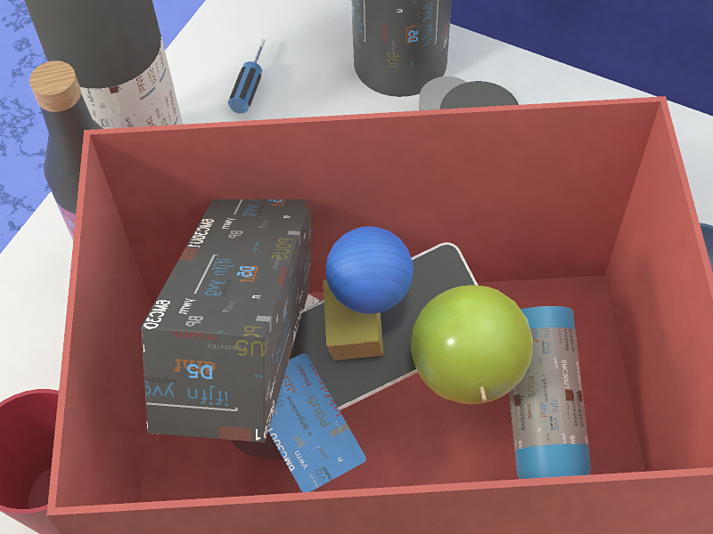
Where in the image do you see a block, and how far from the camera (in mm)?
[350, 330], 733 mm

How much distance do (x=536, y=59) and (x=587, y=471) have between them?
44.2cm

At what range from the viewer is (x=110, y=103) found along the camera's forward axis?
83.7cm

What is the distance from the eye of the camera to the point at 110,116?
33.45 inches

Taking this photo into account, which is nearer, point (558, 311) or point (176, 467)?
point (558, 311)

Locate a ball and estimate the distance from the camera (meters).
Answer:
(369, 270), 0.689 meters

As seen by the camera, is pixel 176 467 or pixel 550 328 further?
pixel 176 467

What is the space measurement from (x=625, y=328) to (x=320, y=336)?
244 millimetres

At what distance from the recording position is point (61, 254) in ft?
3.053

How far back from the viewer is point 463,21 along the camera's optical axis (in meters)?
1.182

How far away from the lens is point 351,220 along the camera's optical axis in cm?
81.6

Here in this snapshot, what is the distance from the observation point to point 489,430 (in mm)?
833

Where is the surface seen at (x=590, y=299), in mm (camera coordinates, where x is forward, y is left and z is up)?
(892, -189, -26)

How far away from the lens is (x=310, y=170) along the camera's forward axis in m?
0.761

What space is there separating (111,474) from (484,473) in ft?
0.891

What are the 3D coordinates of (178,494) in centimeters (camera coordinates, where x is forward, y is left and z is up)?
(81.2, 13.1, -16.8)

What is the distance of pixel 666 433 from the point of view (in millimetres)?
752

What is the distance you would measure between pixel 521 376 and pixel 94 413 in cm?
27.2

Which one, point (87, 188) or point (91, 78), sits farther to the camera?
point (91, 78)
